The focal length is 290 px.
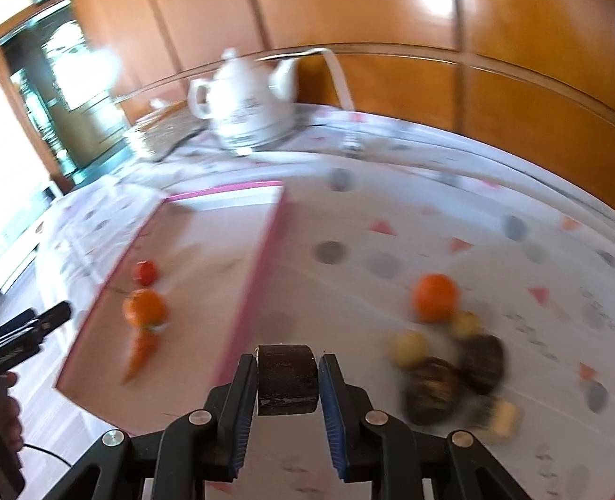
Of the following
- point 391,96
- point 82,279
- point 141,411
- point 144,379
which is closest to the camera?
point 141,411

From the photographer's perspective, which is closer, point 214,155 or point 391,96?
point 391,96

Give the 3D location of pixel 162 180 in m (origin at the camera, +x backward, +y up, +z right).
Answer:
(-0.508, 0.143, -0.279)

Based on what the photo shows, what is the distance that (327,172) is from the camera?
361 millimetres

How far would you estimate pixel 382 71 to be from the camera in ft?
1.310

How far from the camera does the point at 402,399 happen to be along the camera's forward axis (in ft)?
0.582

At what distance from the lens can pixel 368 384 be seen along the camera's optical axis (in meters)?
0.190

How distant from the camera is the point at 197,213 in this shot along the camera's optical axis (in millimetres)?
377

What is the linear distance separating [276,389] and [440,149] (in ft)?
1.341

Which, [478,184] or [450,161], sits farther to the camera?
[450,161]

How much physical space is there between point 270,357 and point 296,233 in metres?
0.207

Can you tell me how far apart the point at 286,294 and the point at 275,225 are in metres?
0.082

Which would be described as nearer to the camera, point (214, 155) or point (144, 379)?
point (144, 379)

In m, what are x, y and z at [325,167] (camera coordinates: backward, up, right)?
(-0.362, 0.105, 0.023)

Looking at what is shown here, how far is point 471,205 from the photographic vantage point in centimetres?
29.3

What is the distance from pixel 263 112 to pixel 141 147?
351mm

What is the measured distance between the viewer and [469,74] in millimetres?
314

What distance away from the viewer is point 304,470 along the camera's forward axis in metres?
0.150

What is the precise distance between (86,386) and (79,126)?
447.1 cm

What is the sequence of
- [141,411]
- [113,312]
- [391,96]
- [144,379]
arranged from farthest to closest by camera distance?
[391,96] > [113,312] > [144,379] > [141,411]

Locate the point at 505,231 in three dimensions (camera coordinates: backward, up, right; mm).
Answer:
(-270, 27, 221)

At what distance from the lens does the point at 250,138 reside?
1.560 ft

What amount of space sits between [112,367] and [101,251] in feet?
0.794
